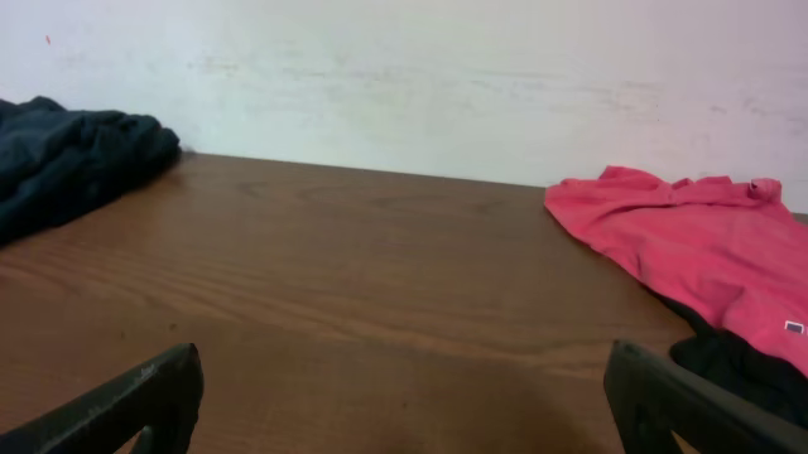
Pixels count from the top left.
If the black garment at (746, 366) were pushed sideways toward the image's middle, would it go left or right?
(1) left
(2) right
1
Suppose the image is mirrored across its vertical midline. Is the red shirt at (683, 240) then right or left of centre?
(1) right
(2) left
2
